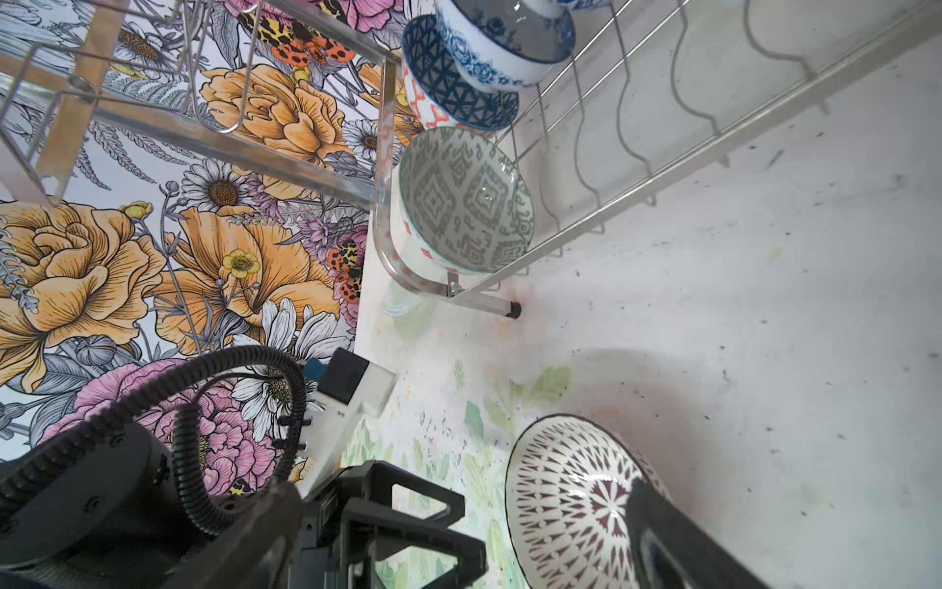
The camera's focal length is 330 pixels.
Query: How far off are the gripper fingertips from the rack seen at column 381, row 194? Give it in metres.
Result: Approximately 0.244 m.
